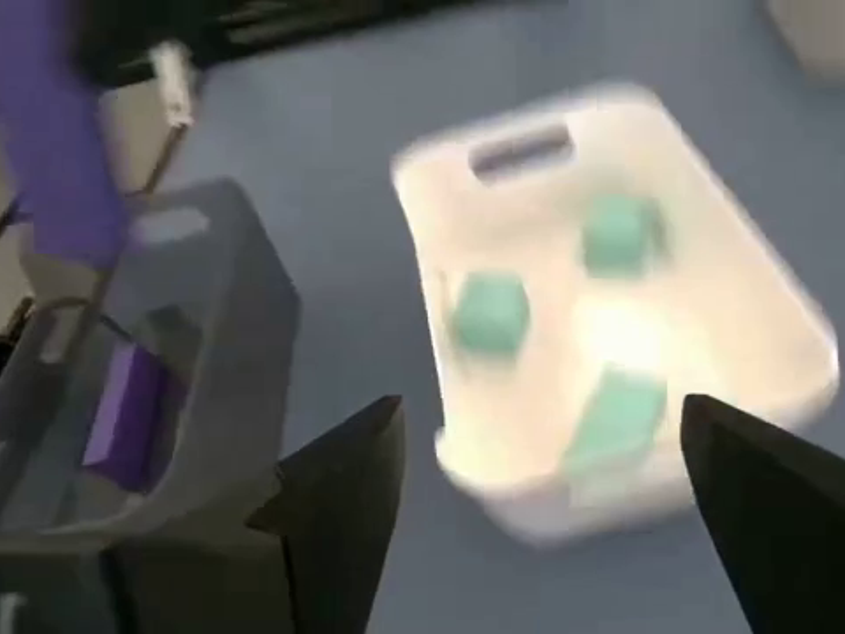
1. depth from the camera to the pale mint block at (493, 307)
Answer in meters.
It's 0.276 m away.
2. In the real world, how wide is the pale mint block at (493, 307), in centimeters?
Roughly 3.7 cm.
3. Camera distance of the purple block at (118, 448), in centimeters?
The camera is 28.6 cm from the purple block at (118, 448).
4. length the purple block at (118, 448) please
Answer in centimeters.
I'd guess 7.2 cm.
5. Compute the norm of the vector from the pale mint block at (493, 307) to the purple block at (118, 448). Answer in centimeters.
Roughly 20.4 cm.
